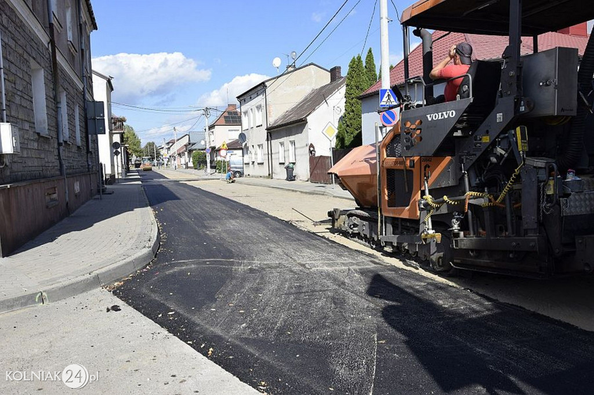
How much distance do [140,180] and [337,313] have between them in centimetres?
3294

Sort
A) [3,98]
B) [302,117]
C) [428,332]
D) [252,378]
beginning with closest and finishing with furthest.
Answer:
[252,378], [428,332], [3,98], [302,117]

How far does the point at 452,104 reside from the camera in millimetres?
5199

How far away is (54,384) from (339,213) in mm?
6774

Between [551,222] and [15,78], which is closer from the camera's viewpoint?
[551,222]

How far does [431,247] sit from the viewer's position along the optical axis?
6027mm

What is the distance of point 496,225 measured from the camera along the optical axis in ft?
16.5

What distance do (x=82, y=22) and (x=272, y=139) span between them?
1768cm

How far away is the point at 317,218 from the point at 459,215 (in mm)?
6658

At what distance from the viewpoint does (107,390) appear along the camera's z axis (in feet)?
10.6

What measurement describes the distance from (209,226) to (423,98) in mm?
6313

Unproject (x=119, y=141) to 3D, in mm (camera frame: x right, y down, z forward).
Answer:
(-18191, -5787, 47938)

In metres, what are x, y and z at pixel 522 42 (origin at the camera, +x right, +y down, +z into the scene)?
(2.92, -2.00, 6.05)

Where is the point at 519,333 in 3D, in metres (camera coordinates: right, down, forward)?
(1.94, 1.19, 4.09)

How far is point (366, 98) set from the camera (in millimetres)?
21703

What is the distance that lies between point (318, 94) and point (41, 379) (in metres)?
30.1

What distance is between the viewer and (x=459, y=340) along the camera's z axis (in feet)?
13.0

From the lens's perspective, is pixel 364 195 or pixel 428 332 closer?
pixel 428 332

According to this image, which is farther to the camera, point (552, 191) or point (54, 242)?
point (54, 242)

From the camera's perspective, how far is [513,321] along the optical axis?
437cm

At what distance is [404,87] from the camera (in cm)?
615

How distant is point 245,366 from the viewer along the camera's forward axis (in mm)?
3547

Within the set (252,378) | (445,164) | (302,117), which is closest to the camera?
(252,378)
